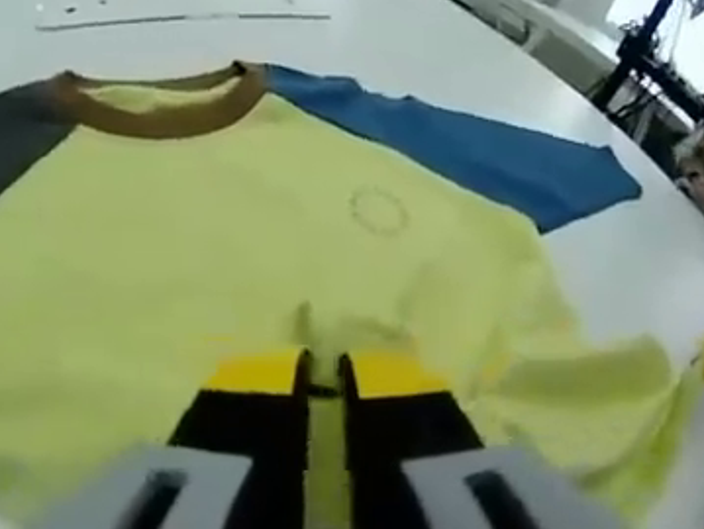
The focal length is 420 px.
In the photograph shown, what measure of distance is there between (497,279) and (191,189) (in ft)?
0.544

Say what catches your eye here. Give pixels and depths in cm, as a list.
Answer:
- yellow shirt (246, 245): 17.3 cm
- blue sleeve (477, 149): 30.9 cm
- brown collar (155, 104): 19.7 cm
- thin strip (183, 20): 28.1 cm

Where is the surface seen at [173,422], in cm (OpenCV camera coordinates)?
(-5.6, 5.4, 12.0)

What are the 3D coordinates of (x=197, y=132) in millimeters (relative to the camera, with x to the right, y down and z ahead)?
(-83, -69, 201)

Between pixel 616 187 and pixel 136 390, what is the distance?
0.470 meters

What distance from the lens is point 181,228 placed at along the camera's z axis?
165mm

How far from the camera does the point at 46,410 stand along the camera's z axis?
101 mm

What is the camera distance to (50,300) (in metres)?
0.121

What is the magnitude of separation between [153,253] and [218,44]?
0.685 feet

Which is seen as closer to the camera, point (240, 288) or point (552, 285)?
point (240, 288)

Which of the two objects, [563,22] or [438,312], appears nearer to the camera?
[438,312]

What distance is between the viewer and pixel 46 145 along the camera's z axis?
0.155 metres

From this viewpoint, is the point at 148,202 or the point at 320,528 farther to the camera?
the point at 148,202

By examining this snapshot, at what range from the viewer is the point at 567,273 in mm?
258

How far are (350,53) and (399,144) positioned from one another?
137 mm

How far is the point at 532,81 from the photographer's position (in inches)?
20.49

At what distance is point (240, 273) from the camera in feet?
0.539

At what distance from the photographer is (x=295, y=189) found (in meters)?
0.205
